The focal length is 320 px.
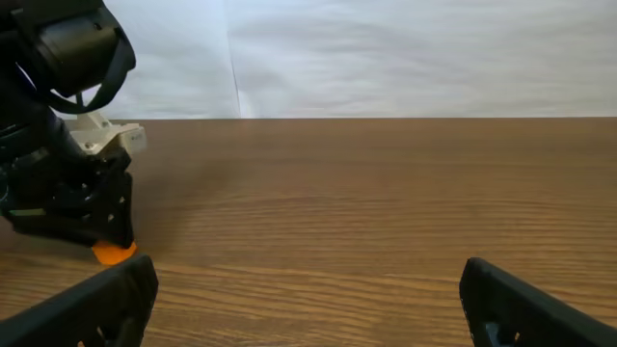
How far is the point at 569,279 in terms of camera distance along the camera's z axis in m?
0.291

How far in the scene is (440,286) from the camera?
0.959 feet

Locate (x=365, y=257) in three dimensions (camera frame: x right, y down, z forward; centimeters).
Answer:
(6.1, 8.4, 32.8)

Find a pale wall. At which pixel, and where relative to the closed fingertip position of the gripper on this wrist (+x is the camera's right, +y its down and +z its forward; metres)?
(405, 58), offset (0.173, -0.240, 0.456)

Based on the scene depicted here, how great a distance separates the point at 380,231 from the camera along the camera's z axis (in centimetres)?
35.9

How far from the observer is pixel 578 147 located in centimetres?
48.8

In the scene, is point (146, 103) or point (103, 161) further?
point (146, 103)

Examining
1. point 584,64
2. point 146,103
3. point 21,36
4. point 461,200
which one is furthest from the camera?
point 146,103

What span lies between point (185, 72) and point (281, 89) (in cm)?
19.2

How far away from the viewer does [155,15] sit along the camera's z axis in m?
0.568

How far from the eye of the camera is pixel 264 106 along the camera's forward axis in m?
0.638

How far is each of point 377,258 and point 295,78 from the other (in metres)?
0.397

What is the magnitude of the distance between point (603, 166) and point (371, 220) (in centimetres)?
35.3

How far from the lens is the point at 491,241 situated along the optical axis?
0.336 meters

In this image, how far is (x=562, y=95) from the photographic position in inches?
22.00

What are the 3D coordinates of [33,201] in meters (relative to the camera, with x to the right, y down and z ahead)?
(-0.215, 0.020, 0.246)

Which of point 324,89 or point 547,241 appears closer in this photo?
point 547,241

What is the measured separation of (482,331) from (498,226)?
31.6 centimetres
